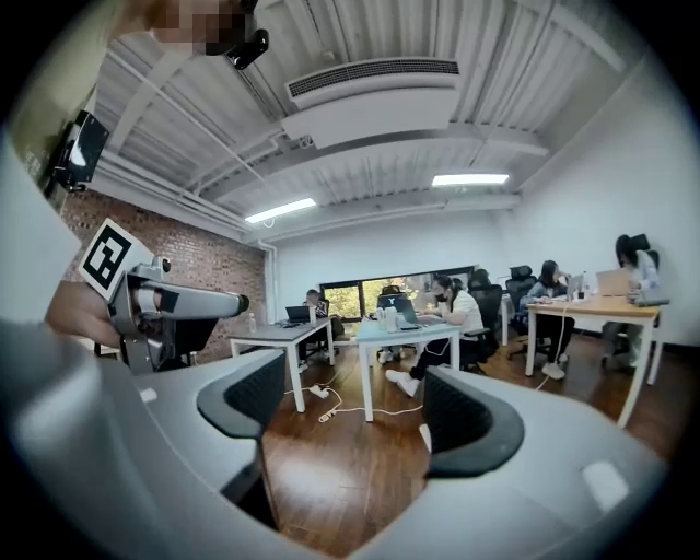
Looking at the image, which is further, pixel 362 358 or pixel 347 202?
pixel 347 202

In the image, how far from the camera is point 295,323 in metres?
2.084

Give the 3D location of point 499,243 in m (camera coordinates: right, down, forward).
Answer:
(3.217, -0.724, 2.875)

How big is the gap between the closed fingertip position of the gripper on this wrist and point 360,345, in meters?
1.151

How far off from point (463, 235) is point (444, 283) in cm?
250.6

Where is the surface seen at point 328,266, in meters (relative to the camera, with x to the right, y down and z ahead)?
(-0.514, -0.223, 3.595)

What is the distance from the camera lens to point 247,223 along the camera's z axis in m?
2.779

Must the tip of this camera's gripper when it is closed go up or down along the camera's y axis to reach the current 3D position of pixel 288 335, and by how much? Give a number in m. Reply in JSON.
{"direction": "down", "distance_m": 0.500}

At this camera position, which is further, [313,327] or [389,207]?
[389,207]

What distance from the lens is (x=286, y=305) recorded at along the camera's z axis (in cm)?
372.4

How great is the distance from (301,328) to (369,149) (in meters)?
2.138

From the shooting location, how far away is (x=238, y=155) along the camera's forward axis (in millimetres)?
1424

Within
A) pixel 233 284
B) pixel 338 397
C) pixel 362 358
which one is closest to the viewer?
pixel 362 358

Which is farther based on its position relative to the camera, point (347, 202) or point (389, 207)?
point (347, 202)

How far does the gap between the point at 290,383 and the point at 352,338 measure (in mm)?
1747

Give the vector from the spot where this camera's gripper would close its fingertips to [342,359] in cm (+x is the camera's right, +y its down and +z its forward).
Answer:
(-14.3, 130.5, 243.0)

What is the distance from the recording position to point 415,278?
11.207ft

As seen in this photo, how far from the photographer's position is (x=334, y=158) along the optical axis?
1.683m

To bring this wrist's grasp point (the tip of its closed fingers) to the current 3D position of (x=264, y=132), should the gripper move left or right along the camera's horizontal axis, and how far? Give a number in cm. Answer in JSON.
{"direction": "left", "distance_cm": 86.0}

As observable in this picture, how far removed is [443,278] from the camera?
135.9 cm

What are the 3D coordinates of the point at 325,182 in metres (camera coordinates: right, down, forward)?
(-0.446, -1.580, 2.531)

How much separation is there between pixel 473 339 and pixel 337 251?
2.966 m

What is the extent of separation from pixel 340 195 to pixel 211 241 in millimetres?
2525

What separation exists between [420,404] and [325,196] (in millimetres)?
3404

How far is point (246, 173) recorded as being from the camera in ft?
6.101

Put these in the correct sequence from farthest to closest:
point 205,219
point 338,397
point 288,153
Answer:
point 205,219 → point 288,153 → point 338,397

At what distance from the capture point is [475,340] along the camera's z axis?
114.4 centimetres
